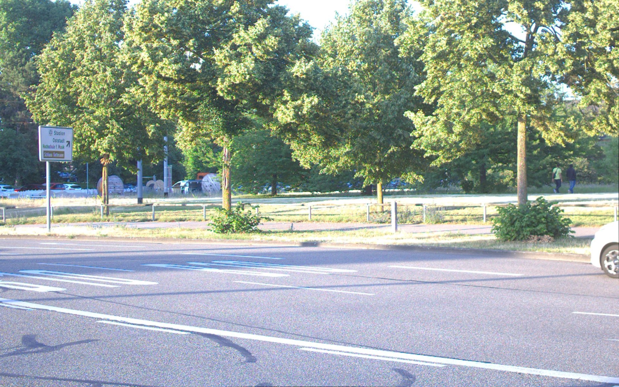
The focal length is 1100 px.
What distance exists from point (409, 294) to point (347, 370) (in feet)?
21.3

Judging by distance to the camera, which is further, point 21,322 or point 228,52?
point 228,52

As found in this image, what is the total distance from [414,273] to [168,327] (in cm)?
822

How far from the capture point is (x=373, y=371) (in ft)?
30.0

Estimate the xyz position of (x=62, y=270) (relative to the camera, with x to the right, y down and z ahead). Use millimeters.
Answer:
(-4406, 1437, 19884)

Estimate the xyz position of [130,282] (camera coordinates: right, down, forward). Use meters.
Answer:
(-2.77, 1.44, 17.23)

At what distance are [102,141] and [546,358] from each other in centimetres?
3830

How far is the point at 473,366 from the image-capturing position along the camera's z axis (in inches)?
371

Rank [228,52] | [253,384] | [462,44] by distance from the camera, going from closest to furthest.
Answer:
[253,384] < [462,44] < [228,52]

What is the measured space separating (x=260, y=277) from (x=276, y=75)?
594 inches

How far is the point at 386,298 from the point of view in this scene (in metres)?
15.0

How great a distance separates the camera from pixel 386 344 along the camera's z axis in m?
10.6

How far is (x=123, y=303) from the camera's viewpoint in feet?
46.2

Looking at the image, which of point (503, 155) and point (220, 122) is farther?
point (503, 155)

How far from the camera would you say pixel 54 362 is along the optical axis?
945 centimetres

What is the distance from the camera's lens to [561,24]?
985 inches

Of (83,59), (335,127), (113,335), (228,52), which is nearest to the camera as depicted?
(113,335)

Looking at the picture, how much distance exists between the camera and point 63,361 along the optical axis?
948cm

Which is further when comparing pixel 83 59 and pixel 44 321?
pixel 83 59

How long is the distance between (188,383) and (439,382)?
6.40 ft

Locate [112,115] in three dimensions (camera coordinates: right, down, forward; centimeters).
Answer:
(-783, -293, 4429)

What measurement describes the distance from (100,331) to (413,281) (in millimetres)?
7621

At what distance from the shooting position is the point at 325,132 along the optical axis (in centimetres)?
3366
